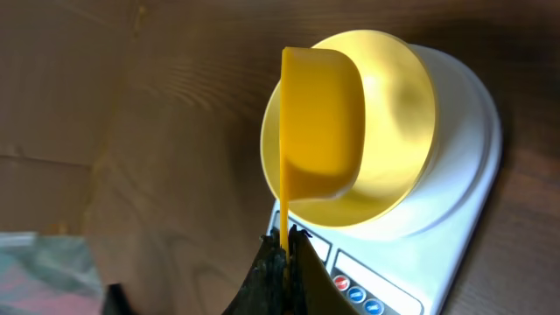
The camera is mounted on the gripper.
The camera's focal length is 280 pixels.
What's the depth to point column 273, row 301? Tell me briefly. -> About 2.4 inches.
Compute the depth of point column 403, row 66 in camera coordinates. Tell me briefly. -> 6.1 inches, roughly.
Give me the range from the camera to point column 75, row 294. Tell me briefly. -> Around 34.1 inches.
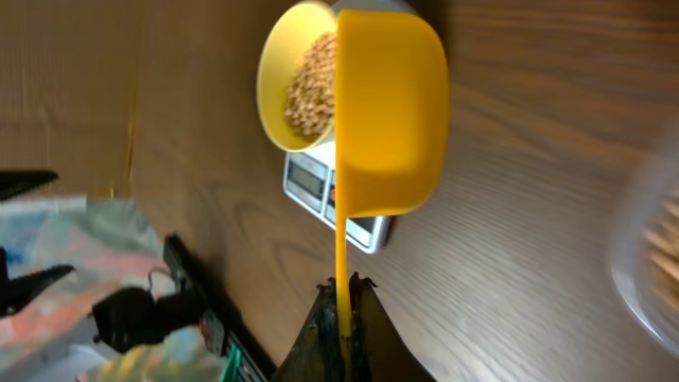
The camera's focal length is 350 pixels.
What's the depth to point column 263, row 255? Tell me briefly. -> About 19.2 inches.
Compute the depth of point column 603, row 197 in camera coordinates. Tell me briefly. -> 8.2 inches, roughly.
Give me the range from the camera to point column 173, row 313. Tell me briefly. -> Around 21.9 inches.
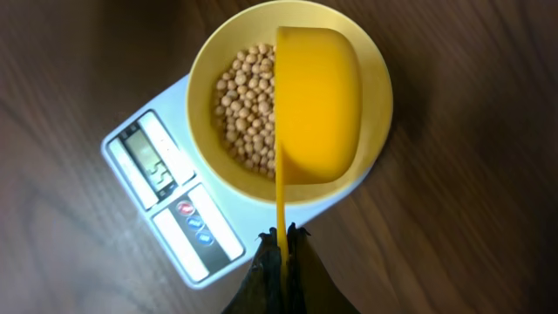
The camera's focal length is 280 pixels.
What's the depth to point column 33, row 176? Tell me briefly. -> About 10.2 inches.
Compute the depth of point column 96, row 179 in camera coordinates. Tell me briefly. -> 10.1 inches, roughly.
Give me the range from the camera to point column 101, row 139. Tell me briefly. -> Around 10.1 inches.
